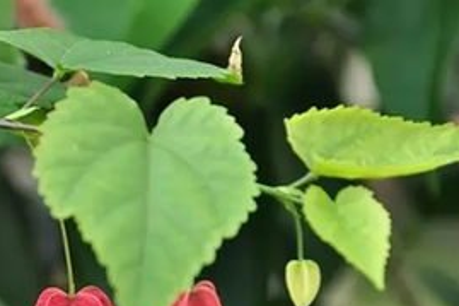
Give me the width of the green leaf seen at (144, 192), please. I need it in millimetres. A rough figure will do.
Probably around 45 millimetres.
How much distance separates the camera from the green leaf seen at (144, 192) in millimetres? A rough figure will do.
Maybe 374 millimetres.
